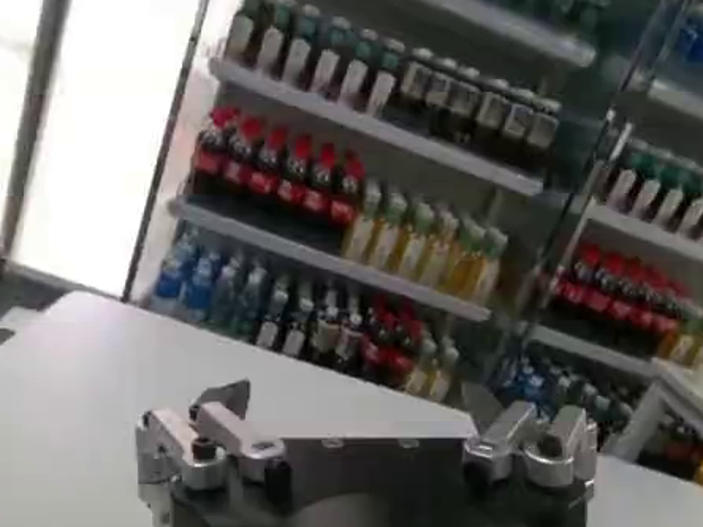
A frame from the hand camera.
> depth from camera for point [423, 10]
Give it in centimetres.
Looks like 134.6 centimetres.
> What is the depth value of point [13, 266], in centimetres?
Looks like 192.1 centimetres.
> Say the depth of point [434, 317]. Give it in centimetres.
161.8 centimetres or so.
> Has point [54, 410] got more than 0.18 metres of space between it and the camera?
Yes
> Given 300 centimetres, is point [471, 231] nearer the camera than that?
Yes
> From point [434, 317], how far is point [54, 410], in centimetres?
That's roughly 131.5 centimetres.
